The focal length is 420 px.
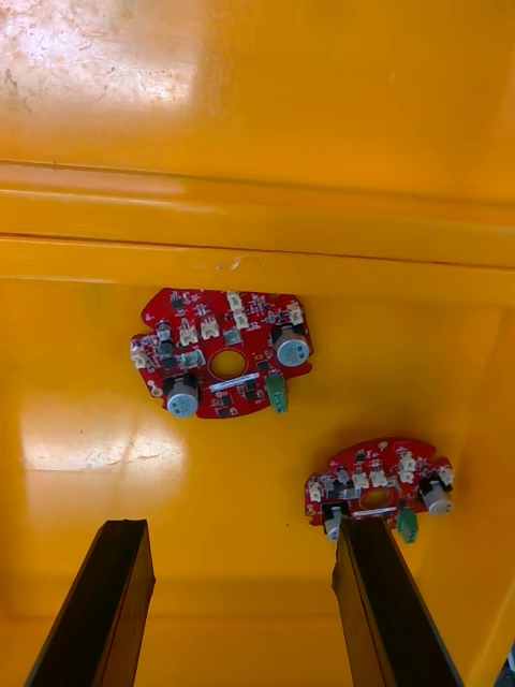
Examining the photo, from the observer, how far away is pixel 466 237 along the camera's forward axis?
149mm

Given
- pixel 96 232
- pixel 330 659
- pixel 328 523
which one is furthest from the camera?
pixel 330 659

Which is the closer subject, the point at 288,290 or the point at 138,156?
the point at 288,290

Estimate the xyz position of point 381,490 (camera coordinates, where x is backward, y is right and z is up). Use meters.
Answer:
(-0.263, 0.084, -0.099)

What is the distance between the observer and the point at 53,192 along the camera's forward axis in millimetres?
139

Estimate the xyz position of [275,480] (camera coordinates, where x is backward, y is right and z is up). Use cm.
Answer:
(-26.7, 1.8, -9.3)

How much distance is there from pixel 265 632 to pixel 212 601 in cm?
4.7

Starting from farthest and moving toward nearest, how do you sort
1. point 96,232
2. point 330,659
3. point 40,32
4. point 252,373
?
point 330,659
point 252,373
point 40,32
point 96,232

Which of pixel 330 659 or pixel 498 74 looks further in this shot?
pixel 330 659

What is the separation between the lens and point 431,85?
0.618 feet

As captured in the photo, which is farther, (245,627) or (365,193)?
(245,627)

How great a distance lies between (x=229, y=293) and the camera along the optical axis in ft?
0.668

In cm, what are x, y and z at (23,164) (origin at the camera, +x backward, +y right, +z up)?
(-18.9, -10.2, 7.6)

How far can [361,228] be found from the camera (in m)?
0.146

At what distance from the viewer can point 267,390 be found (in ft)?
0.751

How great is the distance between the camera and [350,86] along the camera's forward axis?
18.7 cm

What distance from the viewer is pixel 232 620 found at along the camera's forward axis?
31.5 cm

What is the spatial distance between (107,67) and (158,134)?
3.3cm

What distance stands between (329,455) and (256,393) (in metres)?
0.067

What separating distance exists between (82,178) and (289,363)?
12.4 cm

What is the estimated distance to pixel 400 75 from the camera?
18.6 centimetres

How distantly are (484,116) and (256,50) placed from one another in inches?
4.31

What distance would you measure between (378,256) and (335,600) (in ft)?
0.922
